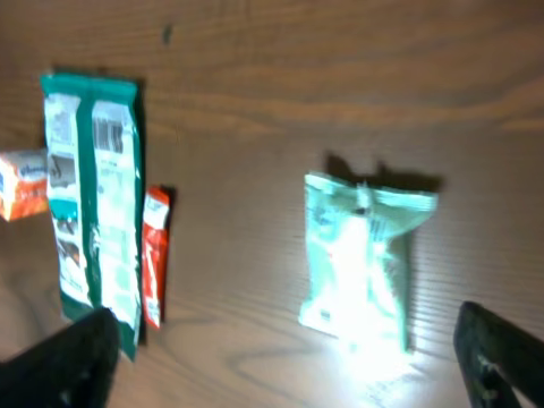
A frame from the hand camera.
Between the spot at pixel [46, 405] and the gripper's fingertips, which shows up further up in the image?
The gripper's fingertips
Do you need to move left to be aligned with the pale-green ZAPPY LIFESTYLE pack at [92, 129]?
Yes
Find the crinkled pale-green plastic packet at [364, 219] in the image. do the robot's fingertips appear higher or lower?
Lower
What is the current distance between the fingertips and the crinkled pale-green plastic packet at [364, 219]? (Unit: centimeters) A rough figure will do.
15
